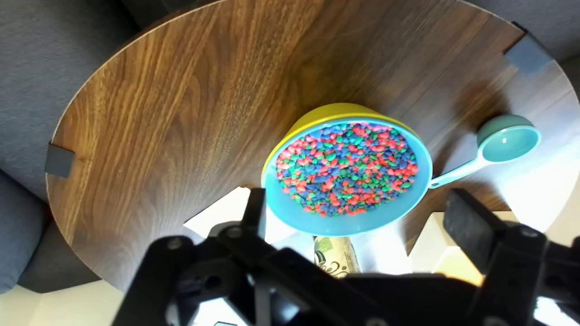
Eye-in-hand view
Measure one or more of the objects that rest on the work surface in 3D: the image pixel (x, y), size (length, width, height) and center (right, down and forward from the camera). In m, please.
1. yellow bowl: [329, 112], [0.141, 0.030, 0.060], [0.038, -0.053, 0.332] m

